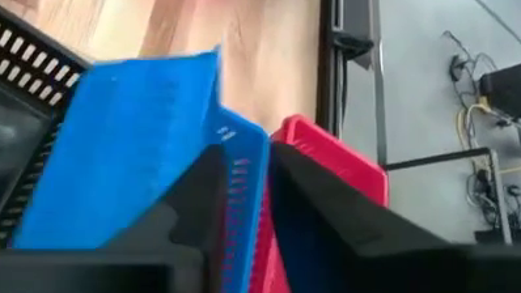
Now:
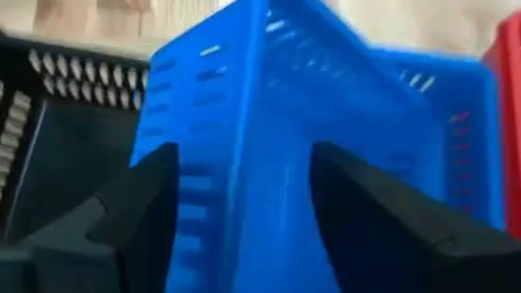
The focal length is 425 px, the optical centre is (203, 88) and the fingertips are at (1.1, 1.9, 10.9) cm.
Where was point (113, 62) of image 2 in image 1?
[30, 40]
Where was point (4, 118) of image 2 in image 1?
out of view
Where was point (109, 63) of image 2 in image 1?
[26, 39]
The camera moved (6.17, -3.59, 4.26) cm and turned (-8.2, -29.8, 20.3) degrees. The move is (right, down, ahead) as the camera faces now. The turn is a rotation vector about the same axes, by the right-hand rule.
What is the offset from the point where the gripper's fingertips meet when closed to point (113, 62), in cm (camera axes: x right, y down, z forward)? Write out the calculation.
Match in image 1: (30, 40)
Lens distortion: small
Corrected for the turn = (30, 40) rotated by (8.2, 29.8, -20.3) degrees = (239, 5)
Disparity in x = 239 - 113 = 126 px
Pixels from centre = 239 - 203 = 36 px
Depth = (focal length * move right - pixels from centre * move ahead) / disparity = (425 * 6.17 - 36 * 4.26) / 126 = (2622.25 - 153.36) / 126 = 2468.89 / 126 = 19.6 cm
Right of the camera = (x - centre x) * depth / focal length = (113 - 203) * 19.6 / 425 = -4.2 cm
Down from the camera = (y - centre y) * depth / focal length = (62 - 88) * 19.6 / 425 = -1.2 cm
From the fingertips = (right, down, depth) - fingertips = (-4.2, -1.2, 19.6) - (1.1, 1.9, 10.9) = (-5.3, -3.1, 8.7) cm
Between the fingers? no
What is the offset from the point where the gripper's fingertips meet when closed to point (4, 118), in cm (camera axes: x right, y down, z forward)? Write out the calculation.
Match in image 1: out of view, so can't triangulate
Estimated depth ~ 21.0 cm
Right of the camera = (x - centre x) * depth / focal length = (4 - 203) * 21.0 / 425 = -9.8 cm
Down from the camera = (y - centre y) * depth / focal length = (118 - 88) * 21.0 / 425 = 1.5 cm
From the fingertips = (right, down, depth) - fingertips = (-9.8, 1.5, 21.0) - (1.1, 1.9, 10.9) = (-10.9, -0.4, 10.1) cm
Between the fingers? no
